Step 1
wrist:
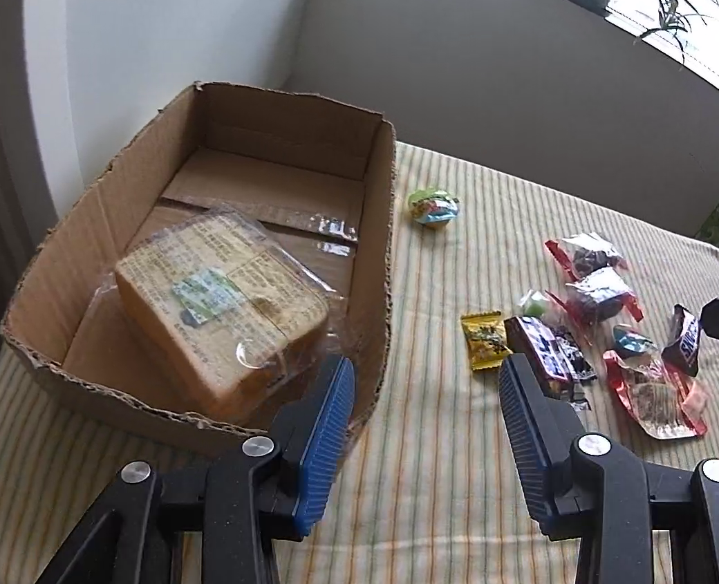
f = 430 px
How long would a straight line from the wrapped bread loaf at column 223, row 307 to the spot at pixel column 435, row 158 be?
Close to 28.5cm.
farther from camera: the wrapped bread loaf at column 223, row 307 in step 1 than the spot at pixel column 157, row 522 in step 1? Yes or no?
Yes.
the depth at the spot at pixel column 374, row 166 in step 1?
Somewhere near 32.3cm.
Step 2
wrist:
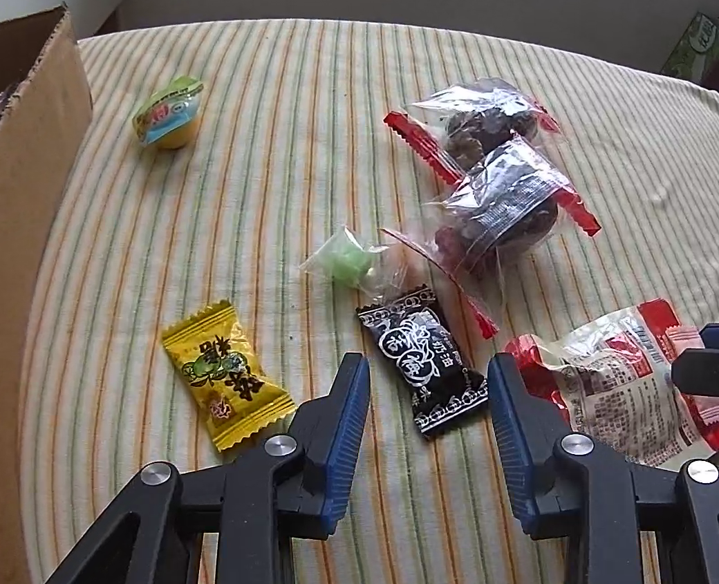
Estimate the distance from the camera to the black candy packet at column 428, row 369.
The black candy packet at column 428, row 369 sits about 13.1cm away.
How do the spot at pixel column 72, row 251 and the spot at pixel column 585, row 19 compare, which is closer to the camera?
Going with the spot at pixel column 72, row 251.
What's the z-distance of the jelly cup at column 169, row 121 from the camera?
Roughly 16.0cm from the viewpoint.
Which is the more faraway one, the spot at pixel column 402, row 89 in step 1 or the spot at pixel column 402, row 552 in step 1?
The spot at pixel column 402, row 89 in step 1, by depth.
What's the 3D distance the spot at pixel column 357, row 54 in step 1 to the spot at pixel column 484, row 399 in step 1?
Close to 70.9cm.
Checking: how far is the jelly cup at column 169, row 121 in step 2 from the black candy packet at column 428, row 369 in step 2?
About 14.4cm apart.
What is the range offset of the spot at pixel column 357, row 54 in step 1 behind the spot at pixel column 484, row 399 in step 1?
About 48.4cm further away.
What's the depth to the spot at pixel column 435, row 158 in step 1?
Roughly 40.3cm from the viewpoint.
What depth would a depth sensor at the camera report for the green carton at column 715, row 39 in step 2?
Estimated at 51.7cm.
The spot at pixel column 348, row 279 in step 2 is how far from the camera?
Estimated at 14.7cm.
